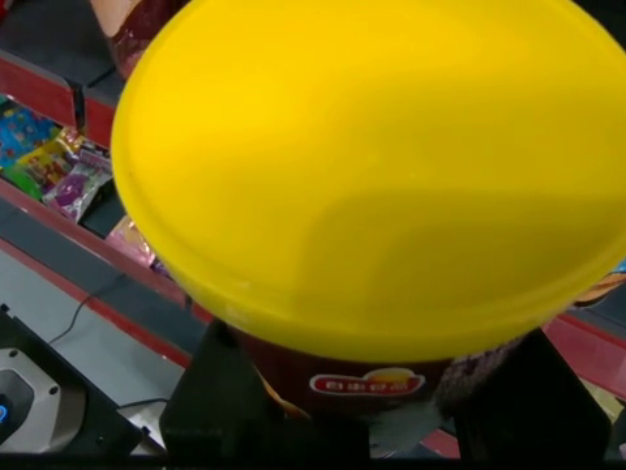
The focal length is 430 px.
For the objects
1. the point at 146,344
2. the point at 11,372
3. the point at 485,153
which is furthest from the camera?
the point at 146,344

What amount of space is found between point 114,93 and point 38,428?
304 mm

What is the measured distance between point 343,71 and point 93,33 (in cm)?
50.7

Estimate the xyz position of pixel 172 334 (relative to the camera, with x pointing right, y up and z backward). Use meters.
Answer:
(-0.362, -0.260, -1.133)

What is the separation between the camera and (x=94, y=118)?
1.353 feet

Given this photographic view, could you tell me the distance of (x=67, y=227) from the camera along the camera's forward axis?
0.857 metres

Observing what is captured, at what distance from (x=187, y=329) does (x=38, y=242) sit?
1.790 ft

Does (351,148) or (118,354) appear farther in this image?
(118,354)

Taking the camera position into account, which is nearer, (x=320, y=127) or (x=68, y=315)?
(x=320, y=127)

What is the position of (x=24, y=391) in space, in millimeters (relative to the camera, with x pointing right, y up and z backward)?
(-263, -142, -402)

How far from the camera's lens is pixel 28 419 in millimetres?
384

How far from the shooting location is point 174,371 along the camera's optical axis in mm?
1163

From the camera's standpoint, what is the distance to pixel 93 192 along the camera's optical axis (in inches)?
33.30

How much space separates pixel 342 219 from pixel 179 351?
115.8cm

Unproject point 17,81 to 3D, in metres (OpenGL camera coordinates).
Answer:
(-0.297, 0.155, -0.444)

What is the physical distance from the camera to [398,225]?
0.052 meters

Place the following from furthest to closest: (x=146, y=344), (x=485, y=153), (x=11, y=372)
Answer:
(x=146, y=344), (x=11, y=372), (x=485, y=153)

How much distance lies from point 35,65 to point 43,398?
318 millimetres

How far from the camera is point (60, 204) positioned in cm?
84.3

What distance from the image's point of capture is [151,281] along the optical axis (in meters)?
0.793

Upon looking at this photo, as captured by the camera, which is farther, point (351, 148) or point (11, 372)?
point (11, 372)

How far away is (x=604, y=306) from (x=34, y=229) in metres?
1.445

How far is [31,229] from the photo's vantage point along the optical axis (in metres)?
1.304
